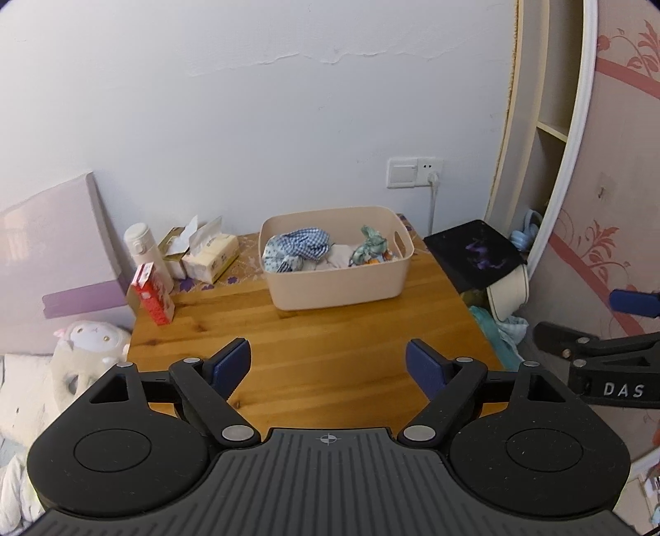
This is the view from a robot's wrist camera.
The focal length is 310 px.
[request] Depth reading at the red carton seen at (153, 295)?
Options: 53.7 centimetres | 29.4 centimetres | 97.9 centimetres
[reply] 53.7 centimetres
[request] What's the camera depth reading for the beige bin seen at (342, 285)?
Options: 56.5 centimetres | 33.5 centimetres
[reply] 56.5 centimetres
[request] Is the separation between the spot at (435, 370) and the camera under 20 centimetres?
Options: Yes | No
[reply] Yes
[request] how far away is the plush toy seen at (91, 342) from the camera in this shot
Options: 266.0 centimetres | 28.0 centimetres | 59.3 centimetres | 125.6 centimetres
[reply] 59.3 centimetres
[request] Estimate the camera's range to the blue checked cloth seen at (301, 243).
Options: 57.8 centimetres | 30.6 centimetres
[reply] 57.8 centimetres
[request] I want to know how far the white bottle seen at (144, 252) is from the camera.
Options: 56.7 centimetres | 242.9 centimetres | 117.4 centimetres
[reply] 56.7 centimetres
